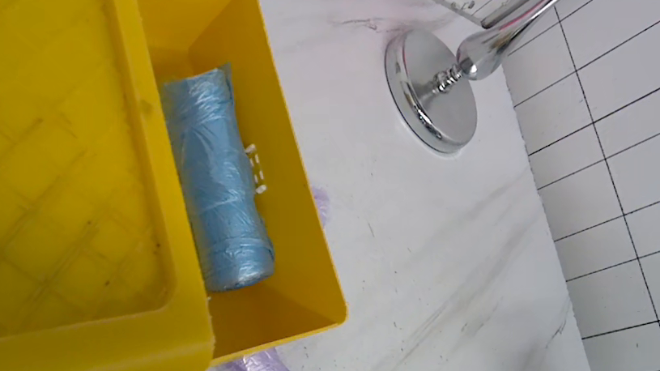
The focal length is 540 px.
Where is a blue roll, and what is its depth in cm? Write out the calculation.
Pixel: (235, 247)
Edge pixels: (193, 77), (243, 287)
Size in pixels = √((243 - 193)² + (287 - 77)²) = 216 px
Physical size ≈ 10.8 cm
Depth = focal length · physical size / size in pixels = 540 · 10.8 / 216 = 27.0 cm
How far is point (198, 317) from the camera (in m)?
0.12
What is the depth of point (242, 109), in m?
0.31
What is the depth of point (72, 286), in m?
0.11
